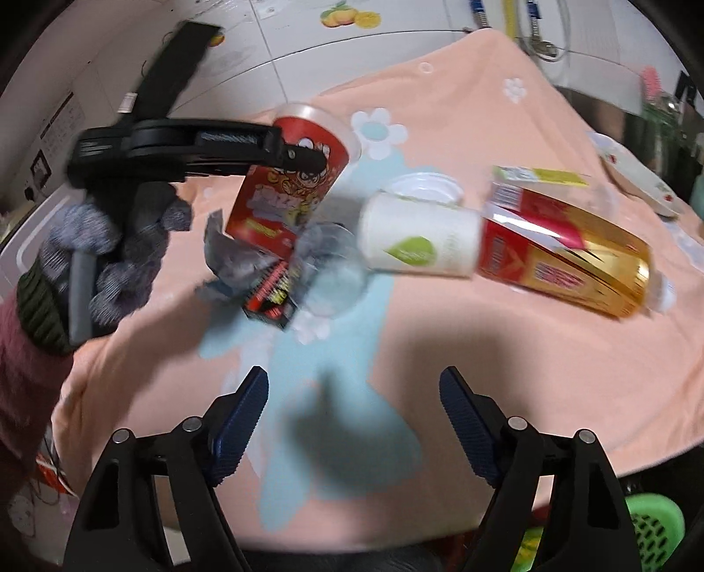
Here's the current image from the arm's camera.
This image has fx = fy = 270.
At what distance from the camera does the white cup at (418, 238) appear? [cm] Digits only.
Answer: 18.1
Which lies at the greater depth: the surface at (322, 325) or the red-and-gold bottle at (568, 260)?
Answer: surface at (322, 325)
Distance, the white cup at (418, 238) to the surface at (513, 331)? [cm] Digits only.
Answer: 9.5
